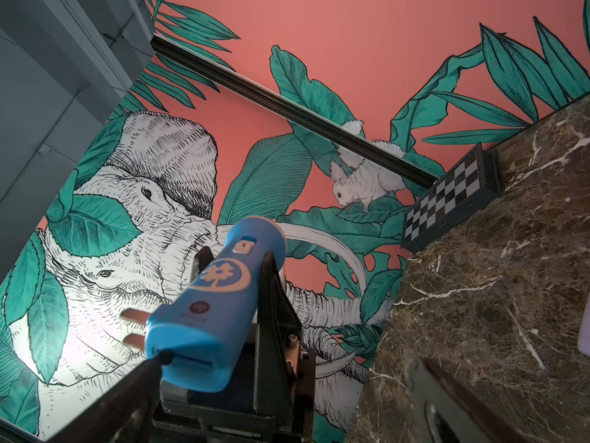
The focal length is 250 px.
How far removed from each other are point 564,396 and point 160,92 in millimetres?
991

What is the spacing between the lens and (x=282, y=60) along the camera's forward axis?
643 mm

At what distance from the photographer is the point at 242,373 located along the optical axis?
0.443 feet

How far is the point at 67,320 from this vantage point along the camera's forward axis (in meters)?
0.603

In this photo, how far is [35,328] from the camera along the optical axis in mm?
592

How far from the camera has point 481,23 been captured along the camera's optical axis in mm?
411

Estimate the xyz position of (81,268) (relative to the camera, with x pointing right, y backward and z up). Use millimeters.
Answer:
(-567, -627, -115)

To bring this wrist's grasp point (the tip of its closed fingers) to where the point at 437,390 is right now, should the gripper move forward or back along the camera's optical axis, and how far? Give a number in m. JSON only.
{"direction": "back", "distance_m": 0.017}

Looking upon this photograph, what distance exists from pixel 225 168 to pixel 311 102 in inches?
12.02

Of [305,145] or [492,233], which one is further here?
[305,145]

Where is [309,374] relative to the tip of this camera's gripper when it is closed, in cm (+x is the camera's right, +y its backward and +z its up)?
(1.3, -7.1, -4.3)

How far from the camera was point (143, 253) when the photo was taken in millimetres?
652

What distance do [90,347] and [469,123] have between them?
3.374 feet

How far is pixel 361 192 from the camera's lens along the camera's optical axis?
0.756m

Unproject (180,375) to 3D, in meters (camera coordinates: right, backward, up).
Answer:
(-0.045, -0.093, -0.056)

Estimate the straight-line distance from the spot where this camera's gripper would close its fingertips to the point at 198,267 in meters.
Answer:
0.071

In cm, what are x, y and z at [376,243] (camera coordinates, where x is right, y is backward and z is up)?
(23.3, -72.8, -6.2)

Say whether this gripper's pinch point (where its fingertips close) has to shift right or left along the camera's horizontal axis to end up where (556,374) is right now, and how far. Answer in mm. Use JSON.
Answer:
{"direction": "right", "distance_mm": 283}

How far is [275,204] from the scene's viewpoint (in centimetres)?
71.8

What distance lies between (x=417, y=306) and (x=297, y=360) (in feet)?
1.560

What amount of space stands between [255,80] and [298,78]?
0.154m

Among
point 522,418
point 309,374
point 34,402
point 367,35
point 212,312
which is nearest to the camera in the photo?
point 212,312

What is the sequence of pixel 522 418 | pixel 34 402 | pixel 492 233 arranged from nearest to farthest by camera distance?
pixel 522 418
pixel 492 233
pixel 34 402

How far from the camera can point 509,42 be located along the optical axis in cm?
41.4

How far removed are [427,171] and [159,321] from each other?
2.640 ft

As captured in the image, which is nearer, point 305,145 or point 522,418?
point 522,418

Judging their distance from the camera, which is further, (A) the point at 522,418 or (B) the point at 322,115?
(B) the point at 322,115
